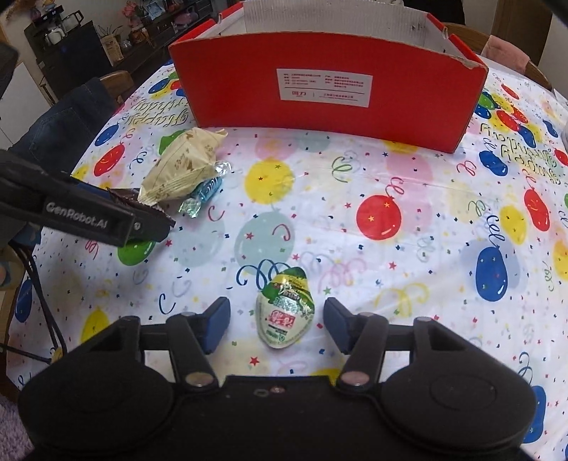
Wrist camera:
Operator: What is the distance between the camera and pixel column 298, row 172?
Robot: Around 22.2 cm
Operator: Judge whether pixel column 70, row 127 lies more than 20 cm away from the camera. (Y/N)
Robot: Y
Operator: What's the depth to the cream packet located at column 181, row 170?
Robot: Around 17.9 cm
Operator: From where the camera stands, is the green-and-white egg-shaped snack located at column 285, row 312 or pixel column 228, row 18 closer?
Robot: The green-and-white egg-shaped snack located at column 285, row 312
